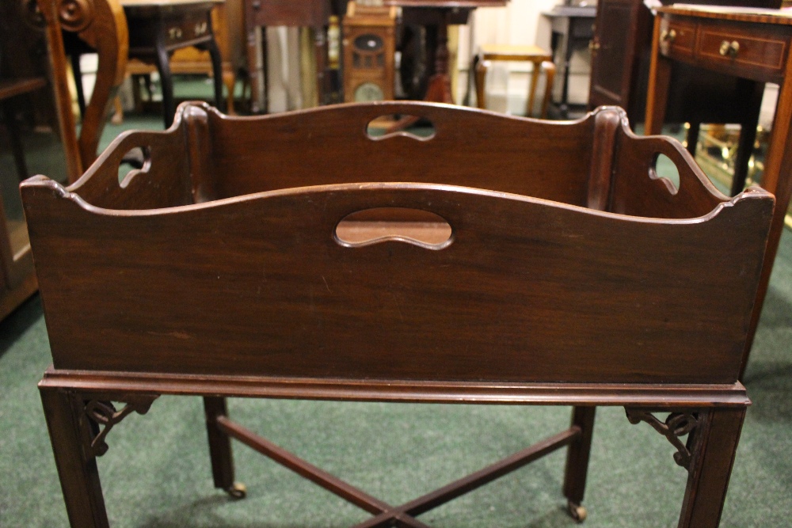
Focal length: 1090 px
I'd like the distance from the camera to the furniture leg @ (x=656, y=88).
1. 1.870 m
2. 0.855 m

1

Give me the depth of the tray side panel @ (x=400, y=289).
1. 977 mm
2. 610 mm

1

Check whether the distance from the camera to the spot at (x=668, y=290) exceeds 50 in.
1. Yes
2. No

2

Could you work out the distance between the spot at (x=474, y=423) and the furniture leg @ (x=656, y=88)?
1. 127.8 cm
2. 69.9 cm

2

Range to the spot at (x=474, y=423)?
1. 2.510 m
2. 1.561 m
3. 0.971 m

2

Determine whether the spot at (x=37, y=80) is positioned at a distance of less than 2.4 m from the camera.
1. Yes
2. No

1

